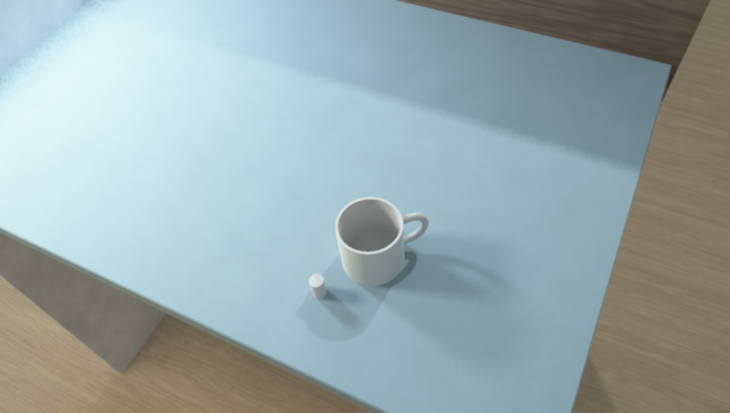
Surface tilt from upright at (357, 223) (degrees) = 0
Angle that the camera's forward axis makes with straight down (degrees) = 36
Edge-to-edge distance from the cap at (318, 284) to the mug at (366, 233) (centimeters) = 3.4
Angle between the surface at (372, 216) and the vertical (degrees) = 0
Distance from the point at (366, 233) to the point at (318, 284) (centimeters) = 11.0
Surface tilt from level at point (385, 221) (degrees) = 90
